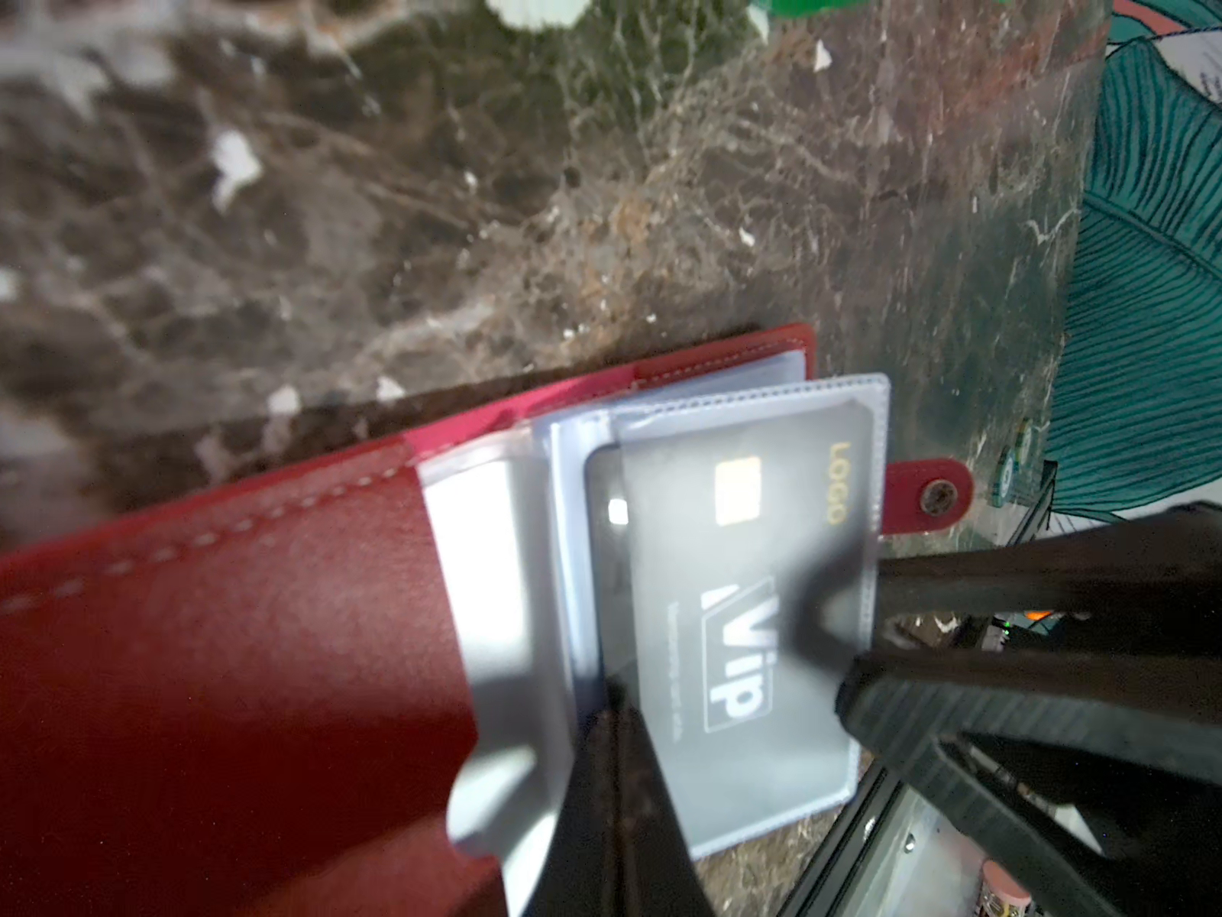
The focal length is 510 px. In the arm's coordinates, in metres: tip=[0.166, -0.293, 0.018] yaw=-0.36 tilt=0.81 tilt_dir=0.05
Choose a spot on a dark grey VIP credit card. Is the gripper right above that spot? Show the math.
Dark grey VIP credit card: pixel (730, 513)
Going straight down, the gripper lands at: (578, 718)
Error right in the image ≈ 0.017 m
Error up in the image ≈ 0.040 m
Image right, in the arm's axes = (cos(yaw), sin(yaw)) = (cos(-0.36), sin(-0.36)) = (0.936, -0.352)
Image up, in the arm's axes = (-sin(yaw), cos(yaw)) = (0.352, 0.936)
Move = error right × image right + error up × image up = 0.017 × (0.936, -0.352) + 0.040 × (0.352, 0.936) = (0.030, 0.031) m
New position = tip + move = (0.166, -0.293) + (0.030, 0.031) = (0.196, -0.262) m
Distance to move = √(0.030² + 0.031²) = 0.043 m
Lined up (within 0.02 m)? 0.043 ≥ 0.02, so no
